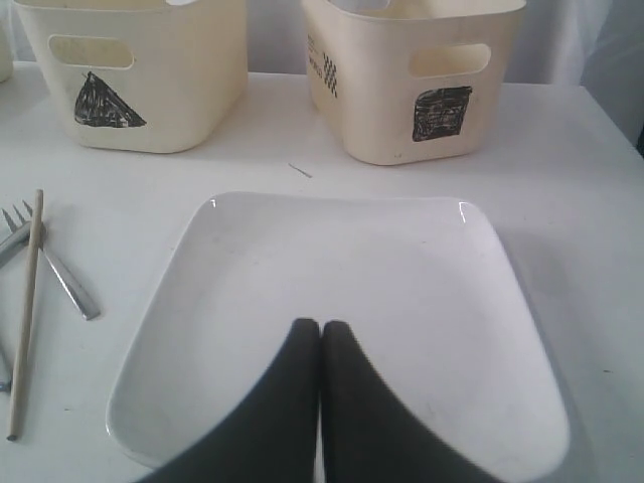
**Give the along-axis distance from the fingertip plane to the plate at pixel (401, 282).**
23.2cm.

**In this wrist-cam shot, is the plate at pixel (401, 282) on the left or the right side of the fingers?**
Right.

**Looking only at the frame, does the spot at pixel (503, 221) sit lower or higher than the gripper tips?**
Higher.

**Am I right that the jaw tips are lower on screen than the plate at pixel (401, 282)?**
Yes.

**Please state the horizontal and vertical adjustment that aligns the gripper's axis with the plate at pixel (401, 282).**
Right 6.4cm, down 10.1cm.

